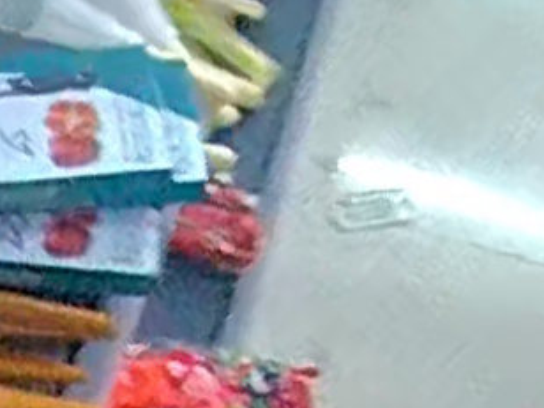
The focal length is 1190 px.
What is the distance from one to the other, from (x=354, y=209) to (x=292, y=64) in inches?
8.00

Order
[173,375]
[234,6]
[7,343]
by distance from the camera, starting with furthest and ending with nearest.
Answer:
[234,6] > [173,375] > [7,343]

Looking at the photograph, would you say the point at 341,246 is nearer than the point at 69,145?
No

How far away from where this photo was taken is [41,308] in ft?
2.161

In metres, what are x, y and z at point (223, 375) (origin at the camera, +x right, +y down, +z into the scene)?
(-0.045, 0.161, 1.114)

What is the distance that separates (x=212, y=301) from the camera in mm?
1252

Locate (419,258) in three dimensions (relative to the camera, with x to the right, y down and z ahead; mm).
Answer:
(178, 67, 1482)

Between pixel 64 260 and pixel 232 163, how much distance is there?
62.4cm

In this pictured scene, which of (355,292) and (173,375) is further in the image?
(355,292)

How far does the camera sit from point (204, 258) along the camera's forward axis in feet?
4.069

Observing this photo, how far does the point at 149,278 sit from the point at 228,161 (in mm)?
614

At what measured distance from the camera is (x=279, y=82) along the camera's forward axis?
1.373 metres

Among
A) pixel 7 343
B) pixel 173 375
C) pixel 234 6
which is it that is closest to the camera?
pixel 7 343

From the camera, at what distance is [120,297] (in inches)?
27.59

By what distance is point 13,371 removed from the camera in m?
0.643

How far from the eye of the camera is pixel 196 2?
1.428m

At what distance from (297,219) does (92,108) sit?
2.732 feet

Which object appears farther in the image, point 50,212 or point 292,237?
point 292,237

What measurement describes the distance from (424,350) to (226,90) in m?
0.519

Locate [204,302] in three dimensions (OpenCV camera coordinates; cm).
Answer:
(-7.1, 10.4, 124.9)

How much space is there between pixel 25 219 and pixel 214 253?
0.551m

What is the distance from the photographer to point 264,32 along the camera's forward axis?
1.434 metres

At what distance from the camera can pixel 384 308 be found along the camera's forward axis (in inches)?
61.13
